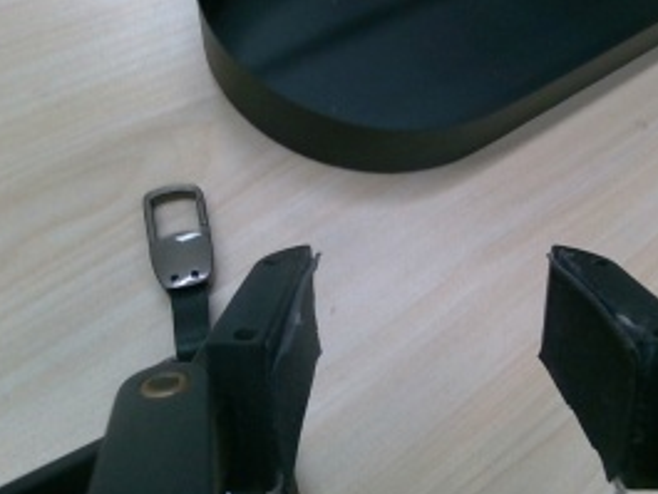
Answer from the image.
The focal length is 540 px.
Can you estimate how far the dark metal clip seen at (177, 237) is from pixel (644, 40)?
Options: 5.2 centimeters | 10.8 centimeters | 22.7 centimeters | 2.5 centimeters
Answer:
22.7 centimeters
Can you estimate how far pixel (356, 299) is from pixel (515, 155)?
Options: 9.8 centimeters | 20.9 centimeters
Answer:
9.8 centimeters
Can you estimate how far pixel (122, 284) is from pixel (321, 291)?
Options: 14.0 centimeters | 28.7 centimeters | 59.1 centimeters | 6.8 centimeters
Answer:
6.8 centimeters
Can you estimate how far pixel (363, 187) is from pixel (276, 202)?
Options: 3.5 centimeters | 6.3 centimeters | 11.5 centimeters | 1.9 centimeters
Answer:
3.5 centimeters
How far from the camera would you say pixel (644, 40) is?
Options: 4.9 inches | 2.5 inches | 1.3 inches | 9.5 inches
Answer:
9.5 inches
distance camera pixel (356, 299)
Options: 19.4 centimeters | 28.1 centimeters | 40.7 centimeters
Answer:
19.4 centimeters
